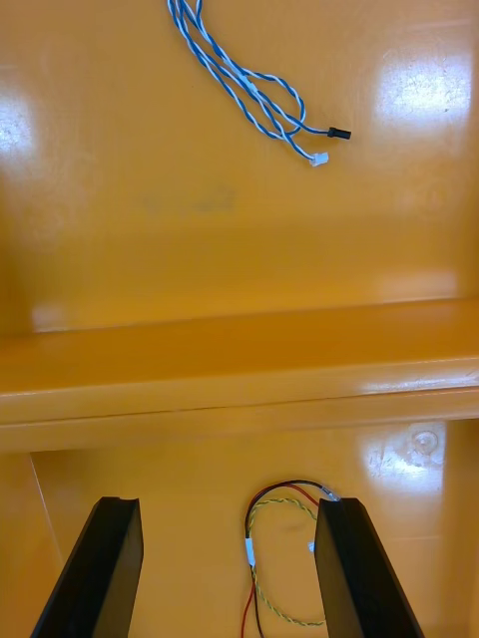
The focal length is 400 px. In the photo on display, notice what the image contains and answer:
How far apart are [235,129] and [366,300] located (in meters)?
0.115

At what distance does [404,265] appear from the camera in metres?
0.214

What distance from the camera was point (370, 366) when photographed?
6.47 inches

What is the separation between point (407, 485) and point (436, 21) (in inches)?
10.45

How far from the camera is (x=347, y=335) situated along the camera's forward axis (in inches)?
7.44

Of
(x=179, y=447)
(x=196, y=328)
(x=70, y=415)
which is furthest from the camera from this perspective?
(x=179, y=447)

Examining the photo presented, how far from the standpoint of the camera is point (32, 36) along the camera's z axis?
0.179 m

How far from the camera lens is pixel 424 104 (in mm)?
189

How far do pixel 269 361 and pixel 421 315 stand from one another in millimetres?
89

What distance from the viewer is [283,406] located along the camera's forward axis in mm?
170

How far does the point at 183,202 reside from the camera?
0.203 meters

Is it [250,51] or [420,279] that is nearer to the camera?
[250,51]

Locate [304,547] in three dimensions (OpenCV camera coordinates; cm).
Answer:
(5.3, 16.5, 28.1)

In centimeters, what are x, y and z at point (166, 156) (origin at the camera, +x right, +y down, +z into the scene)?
(-3.2, -8.1, 19.6)

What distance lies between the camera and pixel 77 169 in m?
0.198

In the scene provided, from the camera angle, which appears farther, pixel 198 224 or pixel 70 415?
pixel 198 224

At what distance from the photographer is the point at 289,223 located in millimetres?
207

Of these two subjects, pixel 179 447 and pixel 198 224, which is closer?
pixel 198 224

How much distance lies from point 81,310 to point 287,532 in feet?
0.680

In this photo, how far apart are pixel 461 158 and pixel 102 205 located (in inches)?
7.27

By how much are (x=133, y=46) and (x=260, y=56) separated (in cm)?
5.9

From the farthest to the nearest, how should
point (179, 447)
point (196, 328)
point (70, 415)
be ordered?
point (179, 447) > point (196, 328) > point (70, 415)

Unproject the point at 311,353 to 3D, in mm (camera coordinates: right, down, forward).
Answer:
(36, 16, 176)
